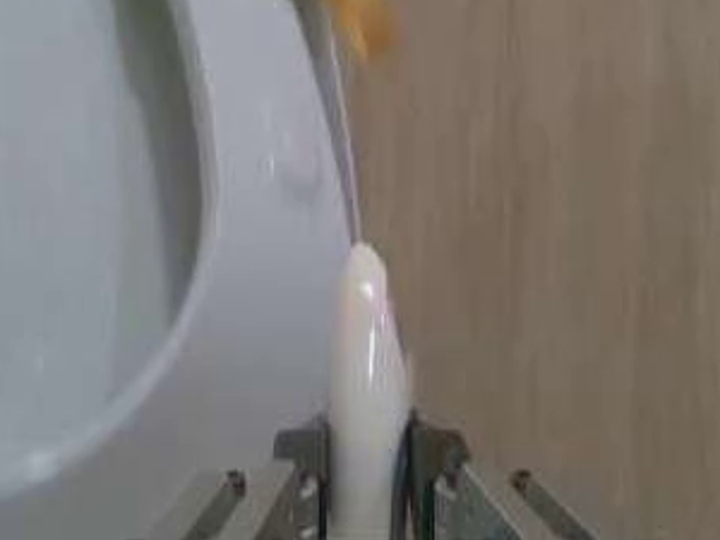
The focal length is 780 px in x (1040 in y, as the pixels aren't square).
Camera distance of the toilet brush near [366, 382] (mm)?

205 mm

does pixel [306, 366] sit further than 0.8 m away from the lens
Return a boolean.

false

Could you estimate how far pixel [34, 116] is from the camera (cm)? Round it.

37 cm

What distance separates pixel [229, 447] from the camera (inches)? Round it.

13 in

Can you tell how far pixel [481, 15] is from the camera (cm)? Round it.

75 cm

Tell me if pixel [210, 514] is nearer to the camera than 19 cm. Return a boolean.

true

